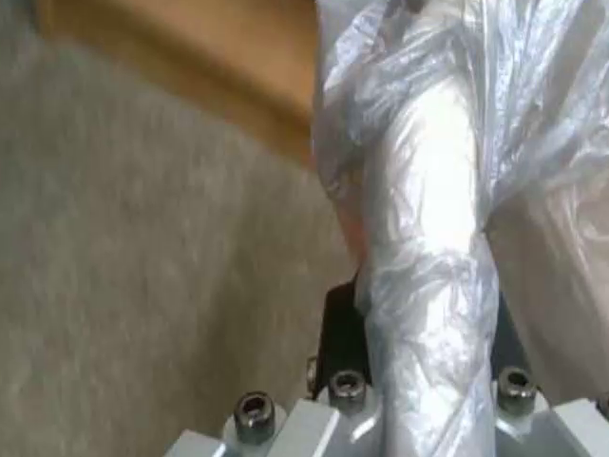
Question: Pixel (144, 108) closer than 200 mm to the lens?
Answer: No.

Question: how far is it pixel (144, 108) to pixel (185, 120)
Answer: 36 mm.

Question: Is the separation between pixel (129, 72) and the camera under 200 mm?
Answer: No.

